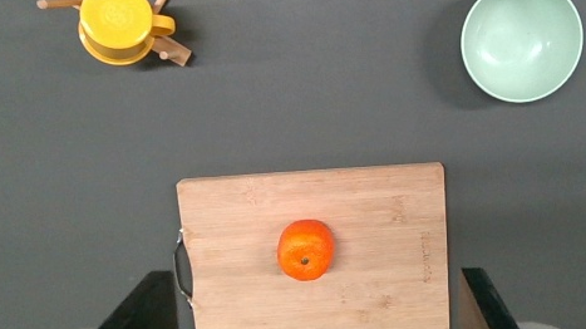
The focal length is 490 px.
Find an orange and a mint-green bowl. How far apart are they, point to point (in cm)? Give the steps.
Orange: at (305, 249), depth ≈ 55.3 cm
Mint-green bowl: at (523, 29), depth ≈ 57.1 cm
Offset across the image ≈ 36.0 cm
Depth offset = 57.1 - 55.3 = 1.8 cm
Distance = sqrt(offset across the image^2 + depth offset^2) = sqrt(36.0^2 + 1.8^2) = 36.0 cm
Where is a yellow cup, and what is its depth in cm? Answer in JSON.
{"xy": [118, 23], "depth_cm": 47.8}
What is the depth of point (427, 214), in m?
0.605
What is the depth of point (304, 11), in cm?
58.3
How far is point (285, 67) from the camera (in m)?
0.593
